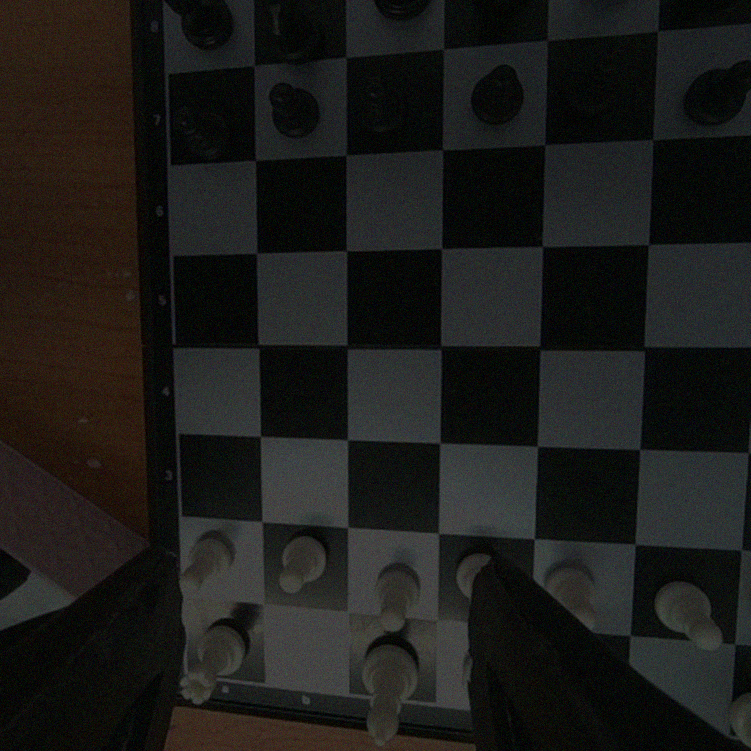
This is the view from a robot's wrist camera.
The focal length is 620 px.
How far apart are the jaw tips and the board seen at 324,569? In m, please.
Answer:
0.132
